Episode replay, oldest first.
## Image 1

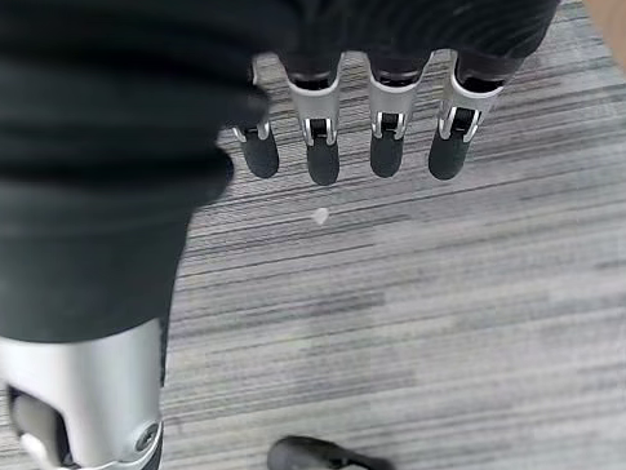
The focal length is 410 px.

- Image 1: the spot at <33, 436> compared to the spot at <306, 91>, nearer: The spot at <33, 436>.
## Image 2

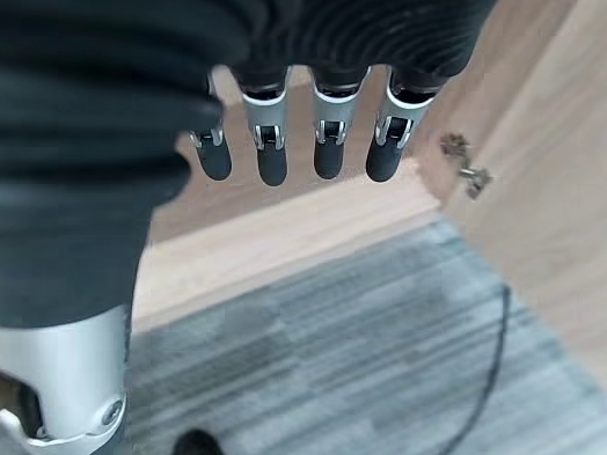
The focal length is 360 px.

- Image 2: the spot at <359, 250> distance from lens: 67.2cm.
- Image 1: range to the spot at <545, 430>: 56.2cm.
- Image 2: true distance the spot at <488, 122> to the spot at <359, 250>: 27.0cm.
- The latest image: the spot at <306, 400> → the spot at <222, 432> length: 13.5cm.
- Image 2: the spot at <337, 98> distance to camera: 13.5cm.
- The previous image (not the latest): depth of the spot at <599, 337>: 58.5cm.
